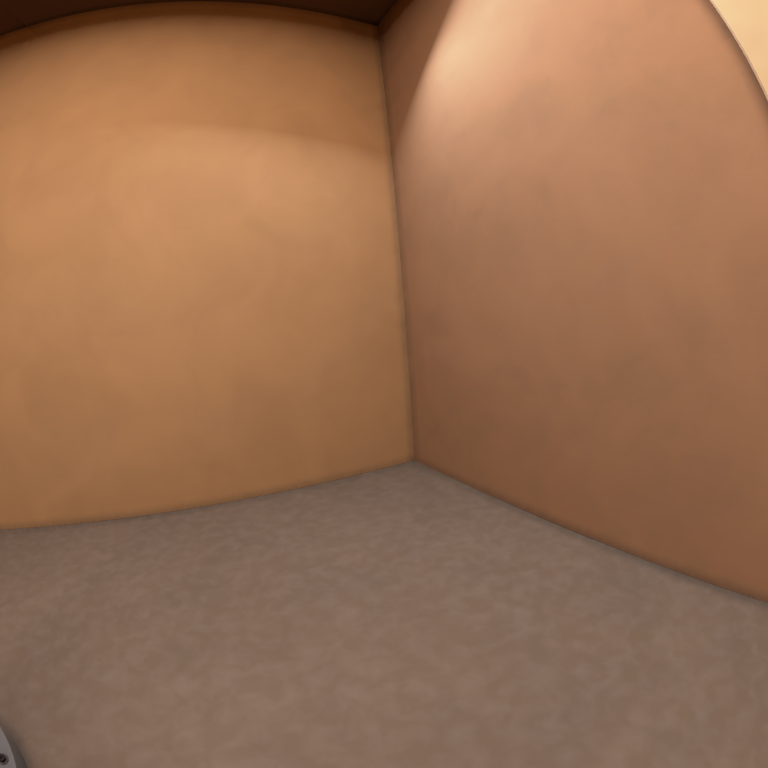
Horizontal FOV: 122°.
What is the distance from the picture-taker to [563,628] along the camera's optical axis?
56.7 centimetres

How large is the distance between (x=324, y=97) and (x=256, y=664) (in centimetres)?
214.0

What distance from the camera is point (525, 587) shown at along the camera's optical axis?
2.401 ft

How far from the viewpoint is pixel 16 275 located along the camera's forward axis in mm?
838

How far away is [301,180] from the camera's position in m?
1.371

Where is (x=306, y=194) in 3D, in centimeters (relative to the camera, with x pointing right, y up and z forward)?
(-33.7, 82.3, 139.0)

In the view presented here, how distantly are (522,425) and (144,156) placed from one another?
70.56 inches

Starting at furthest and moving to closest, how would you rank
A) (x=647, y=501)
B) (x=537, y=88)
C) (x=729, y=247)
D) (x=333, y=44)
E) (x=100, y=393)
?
(x=333, y=44)
(x=100, y=393)
(x=537, y=88)
(x=647, y=501)
(x=729, y=247)

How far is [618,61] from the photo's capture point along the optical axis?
517 mm

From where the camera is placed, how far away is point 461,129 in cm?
110.4

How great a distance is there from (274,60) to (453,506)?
86.33 inches

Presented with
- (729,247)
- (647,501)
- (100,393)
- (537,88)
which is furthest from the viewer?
(100,393)

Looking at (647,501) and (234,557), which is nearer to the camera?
(647,501)

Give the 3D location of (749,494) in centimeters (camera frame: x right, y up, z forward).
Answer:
(79.2, -23.9, 46.1)

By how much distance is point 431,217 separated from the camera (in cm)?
136.9

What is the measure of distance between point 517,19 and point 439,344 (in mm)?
1334

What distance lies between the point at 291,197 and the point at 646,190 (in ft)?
4.306

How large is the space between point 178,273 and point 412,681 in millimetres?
1459

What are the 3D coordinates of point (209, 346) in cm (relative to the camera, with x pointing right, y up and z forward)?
(-67.4, 14.5, 127.3)

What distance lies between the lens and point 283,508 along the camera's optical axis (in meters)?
1.290

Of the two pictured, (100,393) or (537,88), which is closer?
(537,88)

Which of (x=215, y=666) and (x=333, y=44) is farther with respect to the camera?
(x=333, y=44)

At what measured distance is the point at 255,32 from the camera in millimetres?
1131
